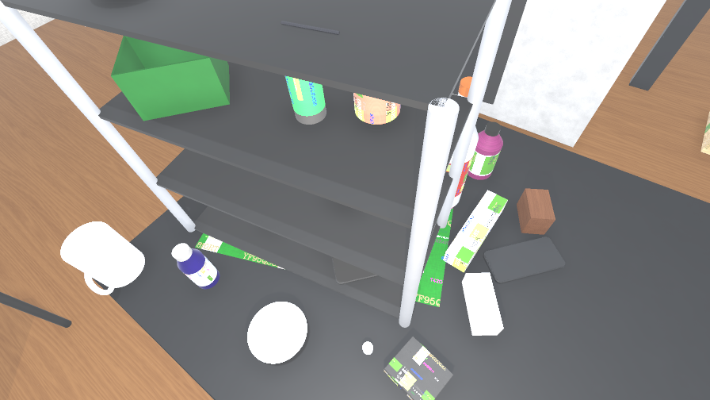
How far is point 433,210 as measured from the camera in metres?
0.323

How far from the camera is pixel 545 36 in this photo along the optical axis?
1444 millimetres

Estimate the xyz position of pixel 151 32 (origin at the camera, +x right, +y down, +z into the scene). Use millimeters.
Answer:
(-186, -153, 319)

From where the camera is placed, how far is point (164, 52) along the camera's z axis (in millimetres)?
524

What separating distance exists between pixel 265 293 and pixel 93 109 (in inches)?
16.37

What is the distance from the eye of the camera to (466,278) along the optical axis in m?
0.638

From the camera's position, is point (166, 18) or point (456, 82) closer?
point (456, 82)

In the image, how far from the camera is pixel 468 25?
294 millimetres

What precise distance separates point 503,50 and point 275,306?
64.2 centimetres

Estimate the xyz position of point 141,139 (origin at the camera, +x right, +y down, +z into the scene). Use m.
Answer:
(-1.198, -0.340, 1.951)

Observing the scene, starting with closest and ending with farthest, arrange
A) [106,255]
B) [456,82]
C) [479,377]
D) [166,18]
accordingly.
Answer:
[456,82] → [166,18] → [479,377] → [106,255]

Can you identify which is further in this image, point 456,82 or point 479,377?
point 479,377

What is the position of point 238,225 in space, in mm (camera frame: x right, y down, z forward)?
(-260, 56, 774)

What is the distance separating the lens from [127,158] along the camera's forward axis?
58.1cm

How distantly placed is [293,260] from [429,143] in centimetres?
52.2

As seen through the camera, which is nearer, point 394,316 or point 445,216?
point 394,316

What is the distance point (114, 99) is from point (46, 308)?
4.486 feet

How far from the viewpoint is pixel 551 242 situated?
70.1cm

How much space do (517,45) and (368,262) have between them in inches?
57.11

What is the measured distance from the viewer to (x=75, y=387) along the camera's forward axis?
122.3 cm

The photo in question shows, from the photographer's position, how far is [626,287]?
647 mm

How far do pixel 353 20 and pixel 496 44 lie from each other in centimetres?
19.4

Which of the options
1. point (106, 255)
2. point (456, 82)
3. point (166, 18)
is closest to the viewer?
point (456, 82)
